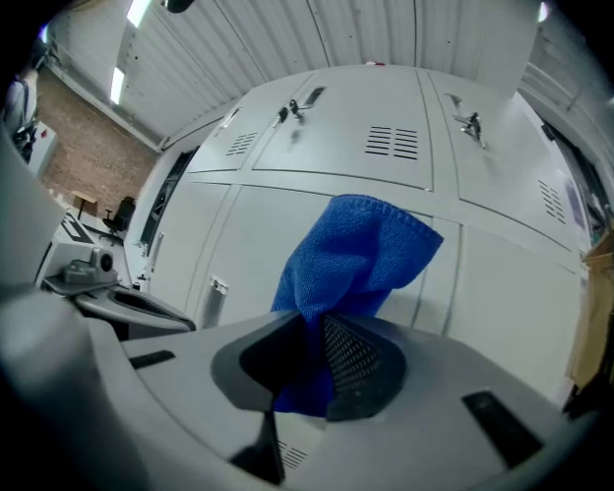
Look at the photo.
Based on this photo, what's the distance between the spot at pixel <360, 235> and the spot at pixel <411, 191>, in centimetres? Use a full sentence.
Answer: The real-world distance between the spot at pixel <360, 235> and the spot at pixel <411, 191> is approximately 10.0 cm.
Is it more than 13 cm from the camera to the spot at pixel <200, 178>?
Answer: yes
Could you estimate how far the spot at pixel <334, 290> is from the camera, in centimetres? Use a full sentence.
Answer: In camera coordinates, the spot at pixel <334, 290> has a depth of 10.0 cm.
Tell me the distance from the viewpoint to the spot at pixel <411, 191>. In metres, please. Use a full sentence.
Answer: The spot at pixel <411, 191> lies at roughly 0.133 m from the camera.
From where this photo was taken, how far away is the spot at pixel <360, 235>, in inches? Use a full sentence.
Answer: Measured from the camera, the spot at pixel <360, 235> is 3.7 in away.
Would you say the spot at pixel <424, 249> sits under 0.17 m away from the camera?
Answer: yes
